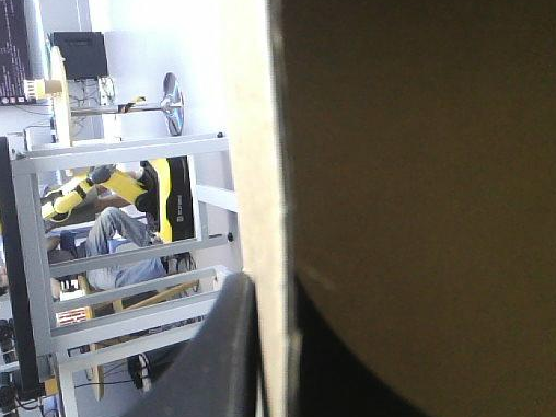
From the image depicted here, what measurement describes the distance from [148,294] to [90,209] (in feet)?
3.711

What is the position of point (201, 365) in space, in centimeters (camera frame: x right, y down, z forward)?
(-1.1, 2.3, 8.2)

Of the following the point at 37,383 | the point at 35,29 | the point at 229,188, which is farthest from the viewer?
the point at 35,29

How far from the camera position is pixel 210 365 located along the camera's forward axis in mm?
82

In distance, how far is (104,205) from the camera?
392.4 cm

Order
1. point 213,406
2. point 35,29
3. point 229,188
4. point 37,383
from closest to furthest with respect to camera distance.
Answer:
point 213,406 → point 37,383 → point 229,188 → point 35,29

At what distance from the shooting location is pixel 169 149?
187.4 cm

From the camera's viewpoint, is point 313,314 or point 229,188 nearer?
point 313,314

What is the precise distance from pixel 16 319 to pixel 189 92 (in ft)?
6.411

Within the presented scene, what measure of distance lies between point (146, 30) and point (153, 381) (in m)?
2.575

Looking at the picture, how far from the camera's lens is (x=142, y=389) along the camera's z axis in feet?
7.891

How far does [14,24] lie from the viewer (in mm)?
4674

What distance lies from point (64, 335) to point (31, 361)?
11.8 cm

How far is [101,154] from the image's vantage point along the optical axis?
5.774ft

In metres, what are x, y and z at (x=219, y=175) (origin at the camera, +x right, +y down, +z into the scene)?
(-0.331, -0.186, 3.043)

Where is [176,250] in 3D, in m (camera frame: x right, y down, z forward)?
(-0.576, 0.236, 3.081)

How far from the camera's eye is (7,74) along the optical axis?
4.708 m

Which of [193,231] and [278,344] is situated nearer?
[278,344]

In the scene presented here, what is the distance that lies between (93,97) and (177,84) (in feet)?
5.538

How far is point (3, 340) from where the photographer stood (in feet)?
8.151

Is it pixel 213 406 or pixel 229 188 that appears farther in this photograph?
pixel 229 188

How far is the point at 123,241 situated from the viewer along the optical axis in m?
3.785

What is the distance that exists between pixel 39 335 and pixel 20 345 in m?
0.063
